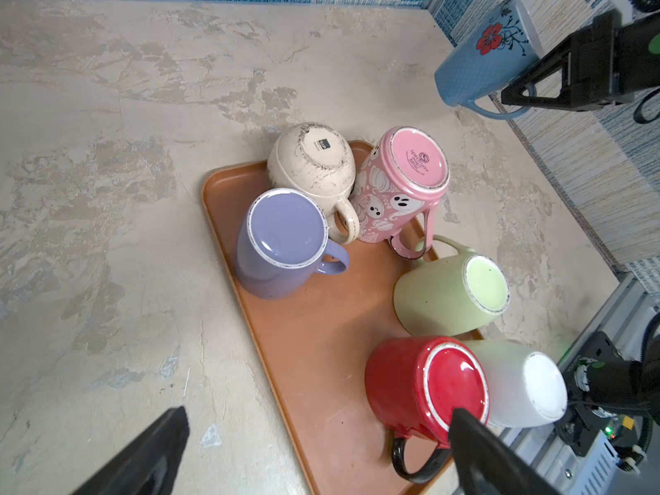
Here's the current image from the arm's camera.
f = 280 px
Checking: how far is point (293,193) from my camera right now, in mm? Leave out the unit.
255
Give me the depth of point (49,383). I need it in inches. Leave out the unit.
8.6
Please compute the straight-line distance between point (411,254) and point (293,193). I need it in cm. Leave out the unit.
18.8
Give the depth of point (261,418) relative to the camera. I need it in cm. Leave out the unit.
26.5
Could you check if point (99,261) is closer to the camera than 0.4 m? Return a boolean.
true
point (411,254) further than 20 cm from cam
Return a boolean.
true
